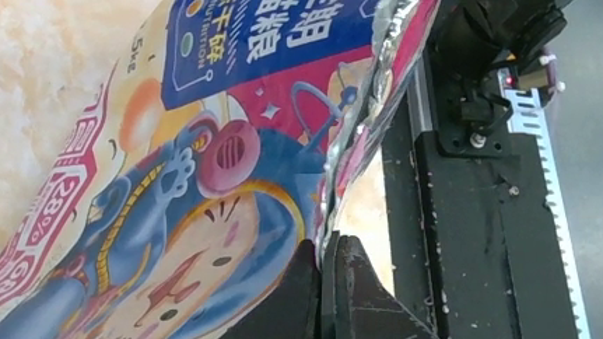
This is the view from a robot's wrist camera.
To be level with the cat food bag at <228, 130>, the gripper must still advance 8 centimeters.
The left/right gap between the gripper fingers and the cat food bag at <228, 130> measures 4 centimeters to the left.
